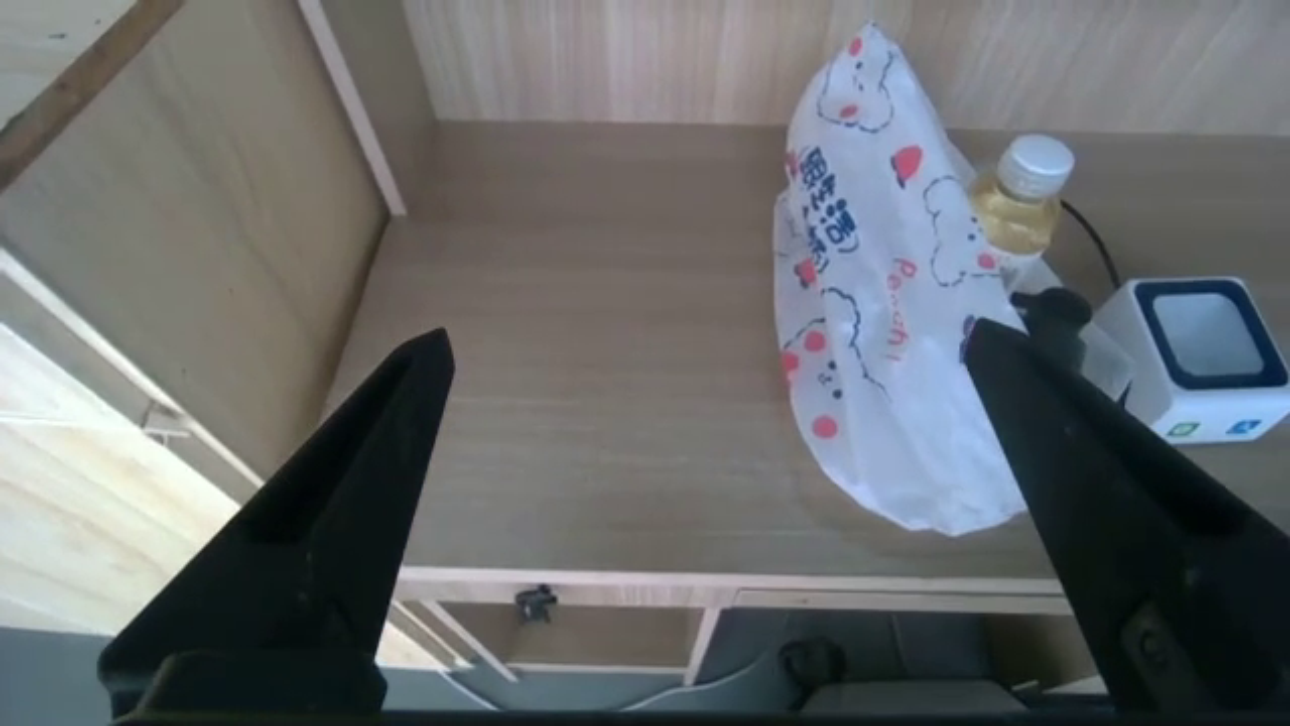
The camera's distance to the white plastic shopping bag comes out to 43.0 cm.
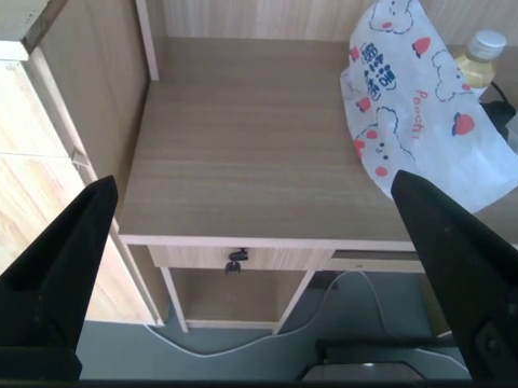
The camera's distance to the white ribbed cap comes out to 44.8 cm.
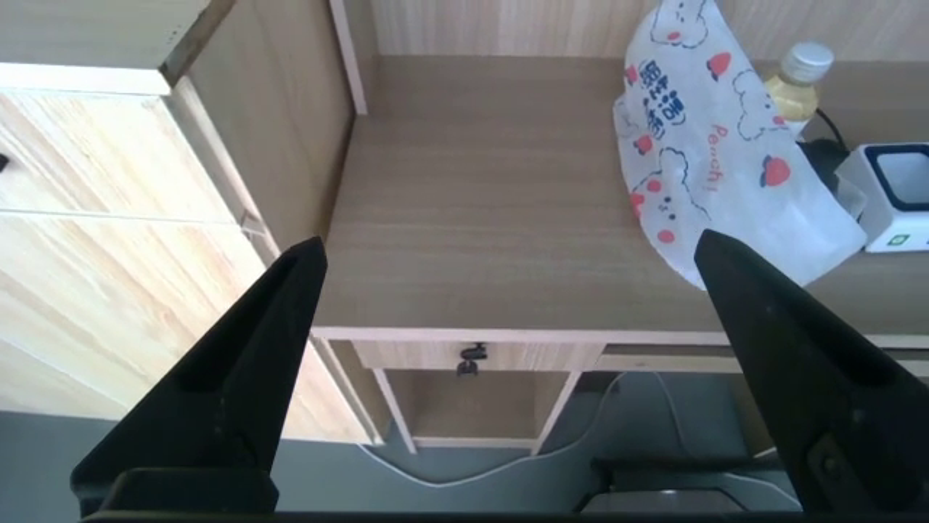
The camera's distance to the white ribbed cap comes out to 44.0 cm.
